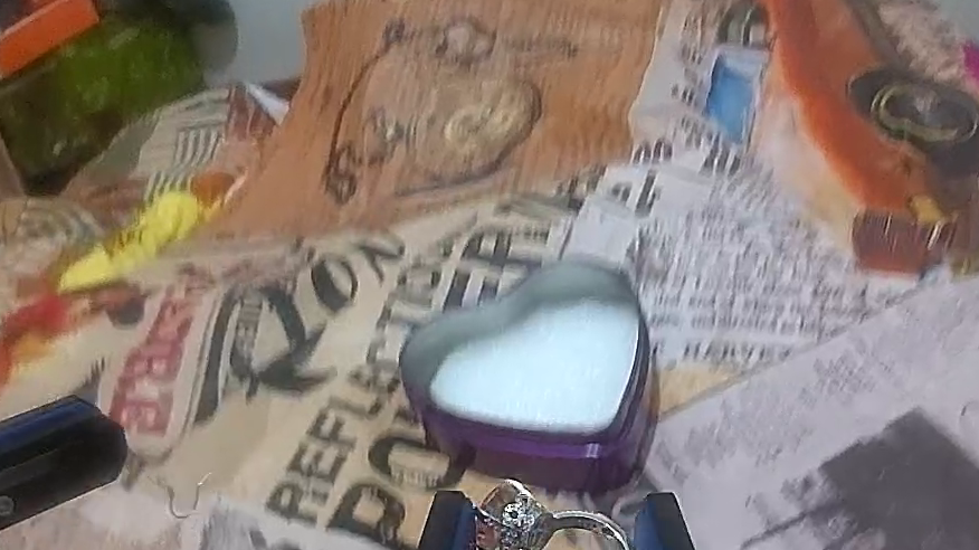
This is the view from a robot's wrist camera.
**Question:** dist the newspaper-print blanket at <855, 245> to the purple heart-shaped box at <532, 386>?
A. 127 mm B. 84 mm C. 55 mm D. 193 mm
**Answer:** D.

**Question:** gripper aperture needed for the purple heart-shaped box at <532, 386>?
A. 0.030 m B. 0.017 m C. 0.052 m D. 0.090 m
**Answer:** D.

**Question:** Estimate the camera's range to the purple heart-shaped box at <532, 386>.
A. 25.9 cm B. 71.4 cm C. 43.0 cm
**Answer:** A.

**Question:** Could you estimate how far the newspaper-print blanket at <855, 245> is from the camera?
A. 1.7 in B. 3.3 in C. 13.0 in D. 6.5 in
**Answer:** C.

